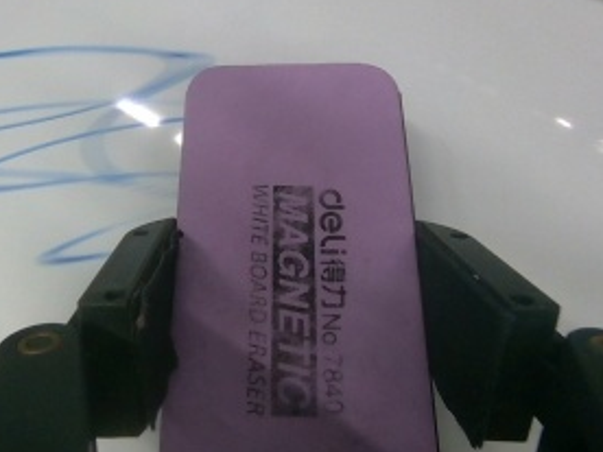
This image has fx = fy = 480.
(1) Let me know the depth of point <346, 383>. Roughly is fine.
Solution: Looks like 8 cm.
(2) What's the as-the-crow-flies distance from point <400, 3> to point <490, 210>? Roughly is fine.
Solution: 8 cm or so.
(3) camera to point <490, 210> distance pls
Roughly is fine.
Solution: Looks like 14 cm.
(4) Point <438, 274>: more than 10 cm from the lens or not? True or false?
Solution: false
